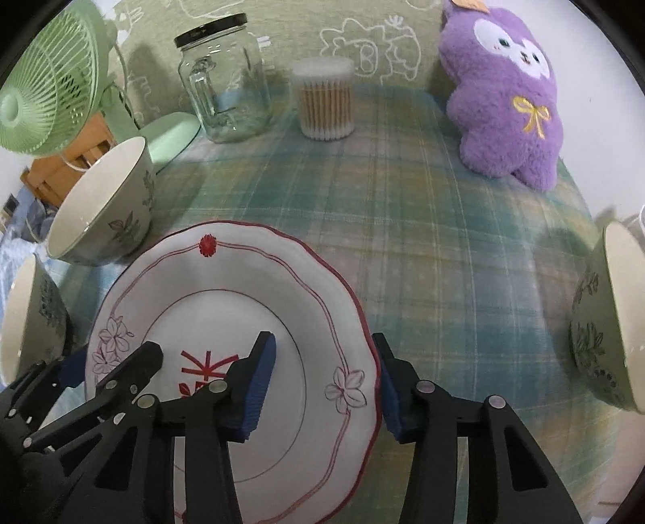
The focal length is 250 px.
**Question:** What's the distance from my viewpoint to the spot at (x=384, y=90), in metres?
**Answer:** 0.249 metres

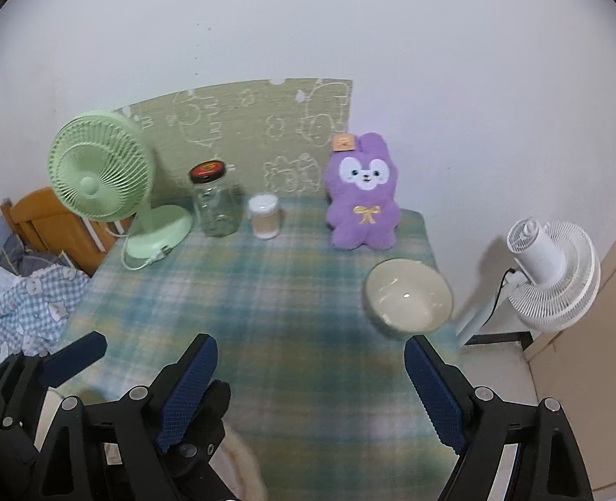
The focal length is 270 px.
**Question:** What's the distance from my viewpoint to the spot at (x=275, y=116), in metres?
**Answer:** 0.479 metres

